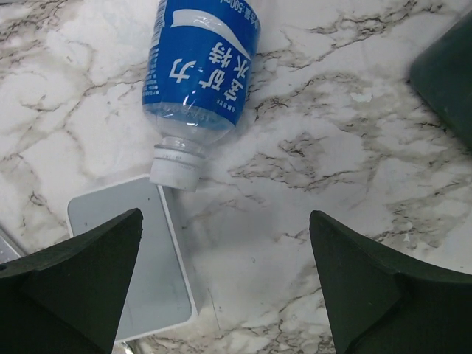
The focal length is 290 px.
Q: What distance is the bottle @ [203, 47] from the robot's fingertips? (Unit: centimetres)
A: Approximately 9.1 cm.
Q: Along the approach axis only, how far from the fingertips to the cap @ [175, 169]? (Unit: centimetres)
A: Close to 3.2 cm.
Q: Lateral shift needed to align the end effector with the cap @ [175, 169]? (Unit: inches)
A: I'd say 1.2 in to the left.
